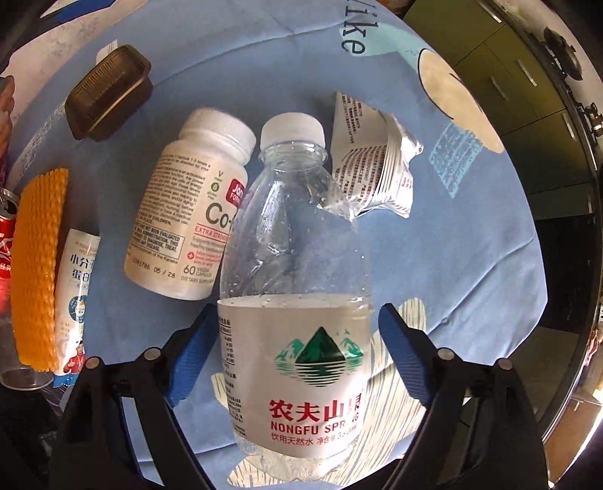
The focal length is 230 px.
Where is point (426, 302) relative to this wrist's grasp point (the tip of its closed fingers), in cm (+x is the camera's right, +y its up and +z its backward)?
(8.3, 0.0, -0.5)

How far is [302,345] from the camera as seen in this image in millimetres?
64

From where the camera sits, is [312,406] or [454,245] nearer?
[312,406]

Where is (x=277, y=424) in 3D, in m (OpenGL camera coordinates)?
(-0.007, -0.061, -0.062)

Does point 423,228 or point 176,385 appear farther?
point 423,228

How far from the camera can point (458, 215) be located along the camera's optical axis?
0.139m

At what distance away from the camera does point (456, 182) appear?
139mm

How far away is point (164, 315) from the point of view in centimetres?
10.9

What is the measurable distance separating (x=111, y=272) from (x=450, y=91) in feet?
0.965

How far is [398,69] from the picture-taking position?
13.5 centimetres

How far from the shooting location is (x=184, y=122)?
0.112m

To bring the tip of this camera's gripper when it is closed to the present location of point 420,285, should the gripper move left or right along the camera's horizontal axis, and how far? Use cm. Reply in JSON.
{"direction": "right", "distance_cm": 7.7}

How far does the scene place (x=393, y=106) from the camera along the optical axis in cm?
13.3

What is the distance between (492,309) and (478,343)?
0.033 m

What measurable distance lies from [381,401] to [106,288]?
0.195 metres

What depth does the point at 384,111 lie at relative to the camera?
13.1 cm

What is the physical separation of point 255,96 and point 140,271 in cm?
11.6

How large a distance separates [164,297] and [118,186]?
7.3 cm

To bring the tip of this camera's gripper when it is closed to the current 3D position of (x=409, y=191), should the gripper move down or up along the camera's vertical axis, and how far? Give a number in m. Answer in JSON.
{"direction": "up", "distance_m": 0.067}

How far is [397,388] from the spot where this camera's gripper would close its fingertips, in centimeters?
9.2

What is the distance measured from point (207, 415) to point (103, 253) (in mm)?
120

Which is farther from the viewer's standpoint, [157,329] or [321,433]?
[157,329]

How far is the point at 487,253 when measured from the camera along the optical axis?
14.5 centimetres

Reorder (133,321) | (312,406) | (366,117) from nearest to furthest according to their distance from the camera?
(312,406)
(133,321)
(366,117)

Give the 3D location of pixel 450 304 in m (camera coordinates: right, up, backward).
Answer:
(0.108, -0.042, -0.137)

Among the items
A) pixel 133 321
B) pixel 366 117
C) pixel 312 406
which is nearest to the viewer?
pixel 312 406

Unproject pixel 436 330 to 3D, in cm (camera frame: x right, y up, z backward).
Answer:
(9.7, -5.9, -13.5)
